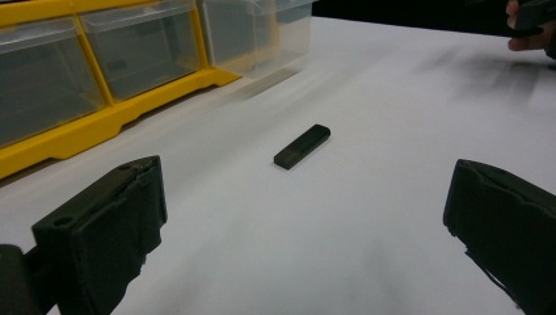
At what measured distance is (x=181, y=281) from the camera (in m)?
0.15

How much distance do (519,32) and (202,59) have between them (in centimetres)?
40.7

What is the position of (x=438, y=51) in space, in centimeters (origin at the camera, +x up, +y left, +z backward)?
(16.7, -25.3, -44.6)

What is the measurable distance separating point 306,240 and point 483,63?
0.40 m

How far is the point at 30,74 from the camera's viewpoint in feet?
0.72

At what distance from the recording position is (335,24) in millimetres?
613

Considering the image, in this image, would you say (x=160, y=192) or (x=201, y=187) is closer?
(x=160, y=192)

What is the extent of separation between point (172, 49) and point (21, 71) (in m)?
0.14

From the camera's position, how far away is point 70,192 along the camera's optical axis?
0.711ft

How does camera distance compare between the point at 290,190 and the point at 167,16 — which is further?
the point at 167,16

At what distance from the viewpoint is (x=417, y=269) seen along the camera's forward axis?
0.16 metres

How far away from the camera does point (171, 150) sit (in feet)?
0.84

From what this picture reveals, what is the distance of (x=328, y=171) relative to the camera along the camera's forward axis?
22.6 centimetres

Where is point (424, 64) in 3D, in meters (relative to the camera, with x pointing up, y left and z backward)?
(0.132, -0.208, -0.402)

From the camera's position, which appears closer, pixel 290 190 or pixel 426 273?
pixel 426 273

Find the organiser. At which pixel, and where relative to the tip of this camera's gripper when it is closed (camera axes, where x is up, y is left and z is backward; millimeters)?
(80, 125), offset (36, 185, -137)

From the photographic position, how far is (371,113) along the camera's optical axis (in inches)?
11.72

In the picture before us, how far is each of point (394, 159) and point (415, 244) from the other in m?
0.08
